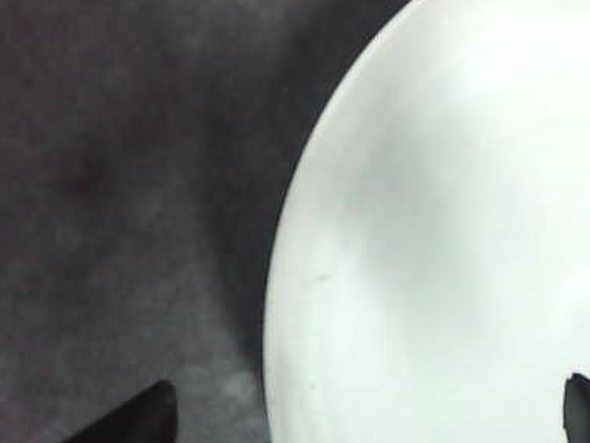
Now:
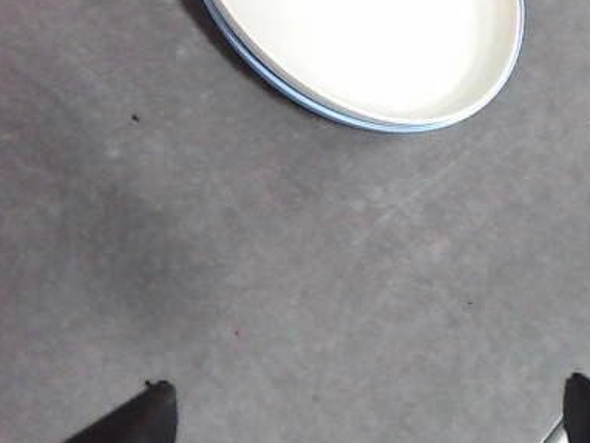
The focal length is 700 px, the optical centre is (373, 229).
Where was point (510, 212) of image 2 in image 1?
out of view
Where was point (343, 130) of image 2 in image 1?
out of view
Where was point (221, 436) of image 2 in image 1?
out of view
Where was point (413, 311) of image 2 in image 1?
out of view
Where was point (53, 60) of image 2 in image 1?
out of view
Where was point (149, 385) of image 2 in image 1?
on the gripper
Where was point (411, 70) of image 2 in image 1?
out of view
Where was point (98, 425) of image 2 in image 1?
on the gripper
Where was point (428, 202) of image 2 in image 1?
out of view
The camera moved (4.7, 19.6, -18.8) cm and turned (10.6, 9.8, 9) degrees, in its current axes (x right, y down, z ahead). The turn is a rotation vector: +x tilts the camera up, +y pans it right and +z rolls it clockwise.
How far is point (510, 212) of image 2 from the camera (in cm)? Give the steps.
Match in image 1: out of view, so can't triangulate
Estimated depth ~ 40.3 cm
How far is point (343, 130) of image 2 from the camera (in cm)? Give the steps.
Match in image 1: out of view, so can't triangulate
Estimated depth ~ 37.2 cm
